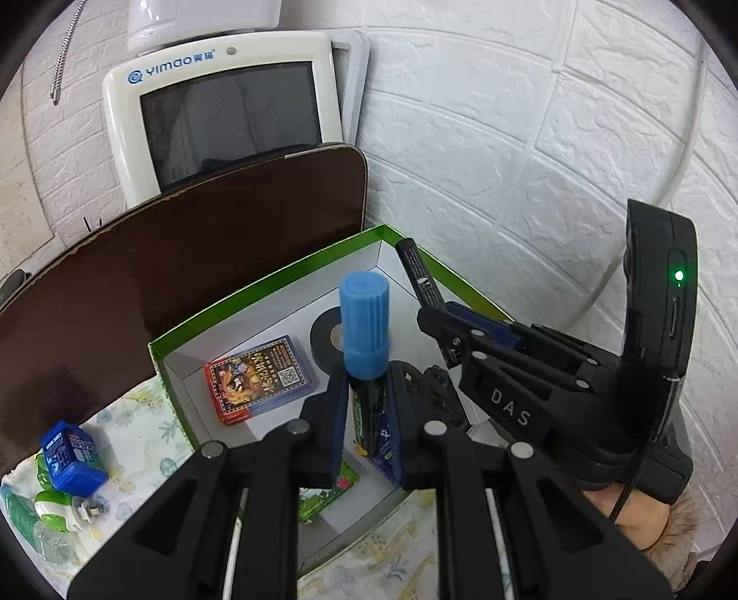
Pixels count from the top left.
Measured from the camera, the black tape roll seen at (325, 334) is 27.0 centimetres away.
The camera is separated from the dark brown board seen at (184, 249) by 17.5 centimetres.
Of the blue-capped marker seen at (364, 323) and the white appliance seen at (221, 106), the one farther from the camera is the white appliance.
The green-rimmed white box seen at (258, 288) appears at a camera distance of 24.2 centimetres.
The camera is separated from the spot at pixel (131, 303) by 15.9 centimetres.
